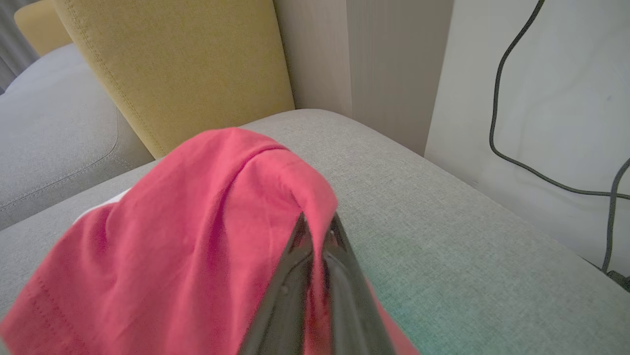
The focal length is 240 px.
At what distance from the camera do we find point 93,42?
12.11 inches

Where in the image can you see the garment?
[197, 236]

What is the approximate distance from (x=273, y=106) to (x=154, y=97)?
0.209m

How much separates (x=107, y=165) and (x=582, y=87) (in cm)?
72.7

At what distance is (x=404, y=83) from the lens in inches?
17.02

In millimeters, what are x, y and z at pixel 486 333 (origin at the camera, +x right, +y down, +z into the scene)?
(99, 79, 136)

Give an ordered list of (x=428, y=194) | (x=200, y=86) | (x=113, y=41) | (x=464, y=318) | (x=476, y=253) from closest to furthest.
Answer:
(x=464, y=318)
(x=476, y=253)
(x=428, y=194)
(x=113, y=41)
(x=200, y=86)

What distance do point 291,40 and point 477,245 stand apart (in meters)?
0.456

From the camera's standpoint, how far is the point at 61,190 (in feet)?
1.341

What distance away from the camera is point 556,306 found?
0.140 meters

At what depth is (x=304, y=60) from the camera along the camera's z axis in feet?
1.490

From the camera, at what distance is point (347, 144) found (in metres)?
0.288

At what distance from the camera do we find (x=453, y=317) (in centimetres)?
14.4

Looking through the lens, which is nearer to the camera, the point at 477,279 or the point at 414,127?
the point at 477,279

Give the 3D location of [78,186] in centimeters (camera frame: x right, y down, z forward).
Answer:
(-42.5, -2.0, 41.9)

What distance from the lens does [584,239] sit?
32.5cm

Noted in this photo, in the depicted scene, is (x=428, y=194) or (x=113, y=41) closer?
(x=428, y=194)

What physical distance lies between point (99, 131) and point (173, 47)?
292 millimetres
